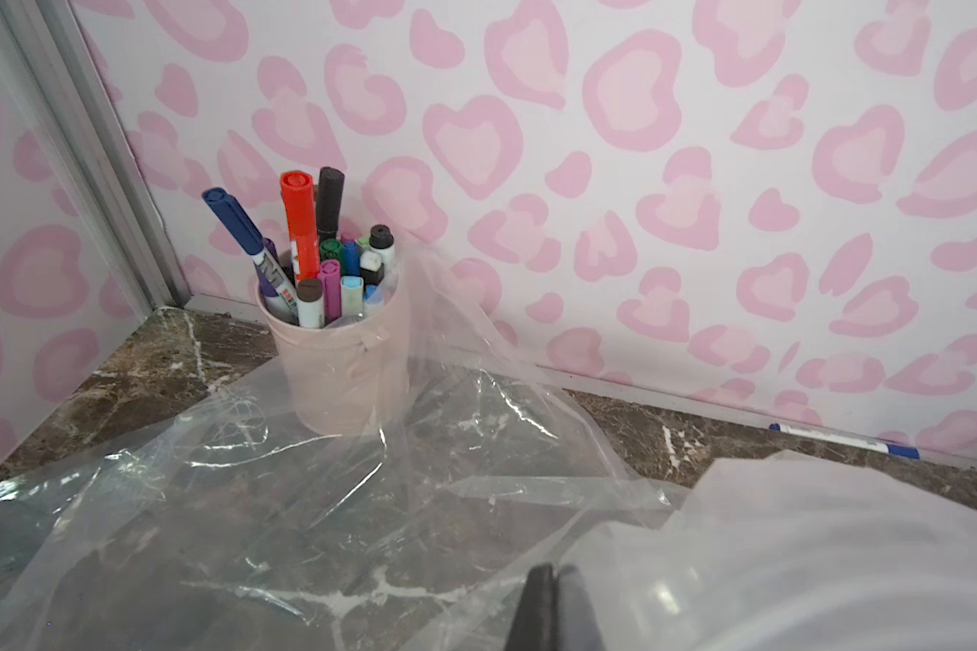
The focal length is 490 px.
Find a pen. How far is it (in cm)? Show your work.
Pixel: (298, 186)
Endpoints: (295, 170), (306, 278)
Span in pixels = sqrt((306 - 295)^2 + (278 - 170)^2) = 109 px
Physical span: about 6.3 cm
Distance from the camera = focal length * physical span / span in pixels = 490 * 6.3 / 109 = 28.3 cm
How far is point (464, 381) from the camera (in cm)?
44.6
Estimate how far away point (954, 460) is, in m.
0.490
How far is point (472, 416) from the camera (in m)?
0.423
